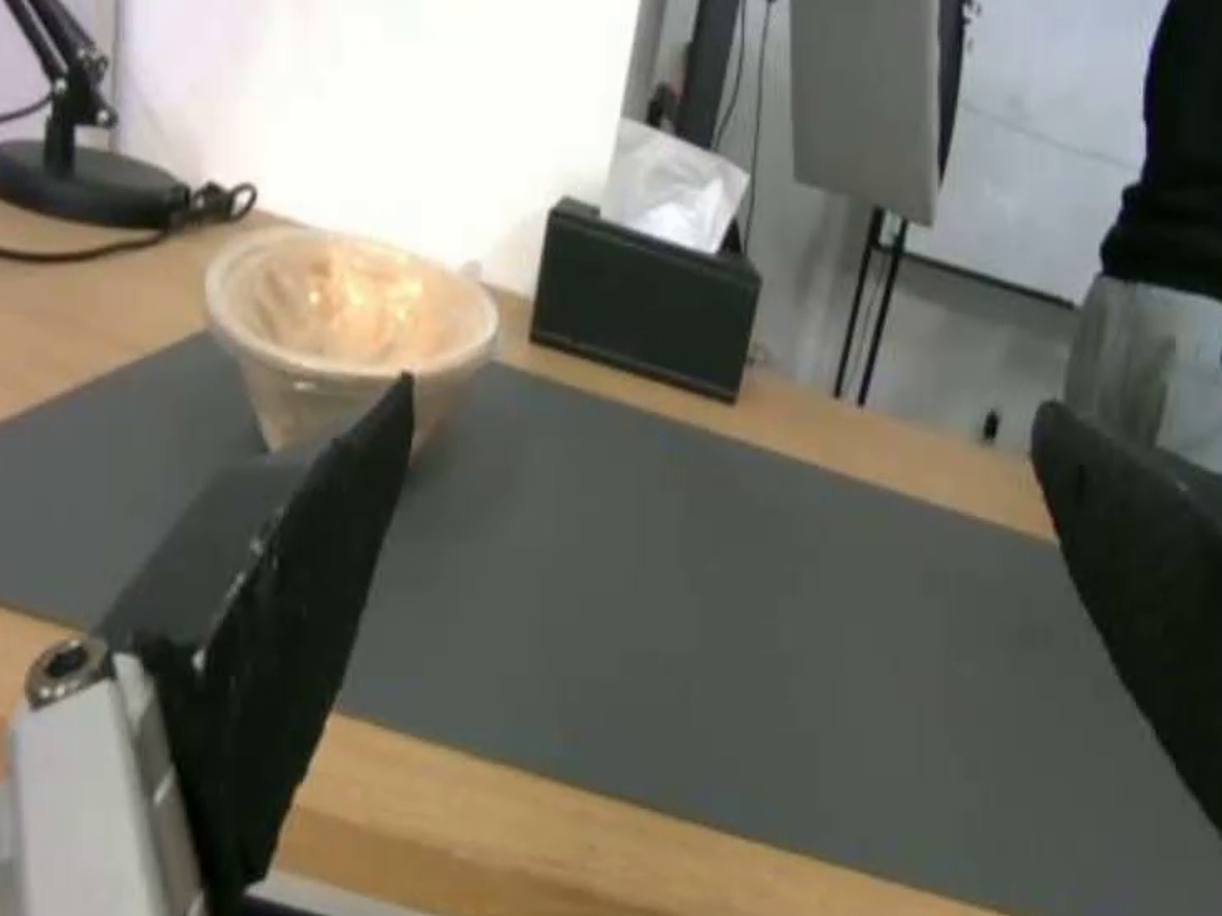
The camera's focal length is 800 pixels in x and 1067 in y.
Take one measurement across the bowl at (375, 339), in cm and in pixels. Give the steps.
Physical span ≈ 12.9 cm
Edges: (215, 338), (497, 341)
Span in pixels = sqrt((497 - 215)^2 + (341 - 338)^2) = 282 px
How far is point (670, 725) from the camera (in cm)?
32.8
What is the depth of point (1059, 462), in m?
0.12
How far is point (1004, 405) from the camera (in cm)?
294.9
